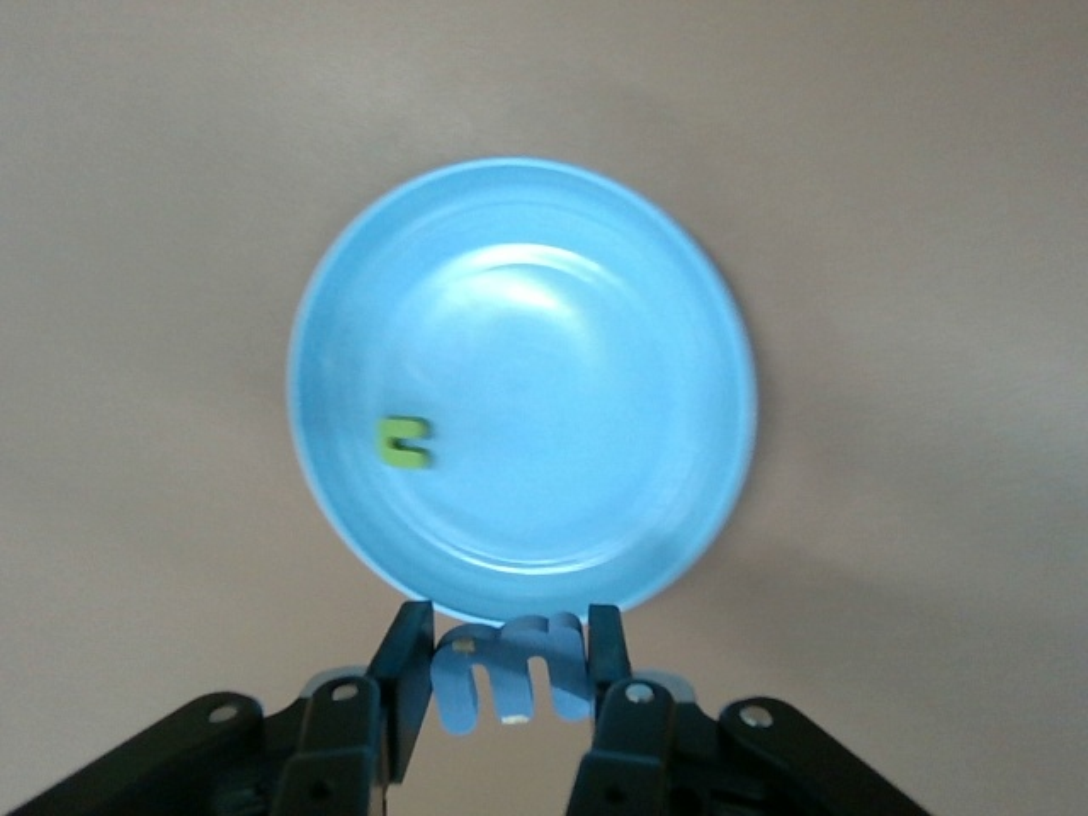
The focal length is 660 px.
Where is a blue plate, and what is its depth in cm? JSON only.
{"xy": [522, 378], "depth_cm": 29.3}
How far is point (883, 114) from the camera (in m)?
0.250
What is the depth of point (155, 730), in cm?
10.5
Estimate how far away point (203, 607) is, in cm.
35.6
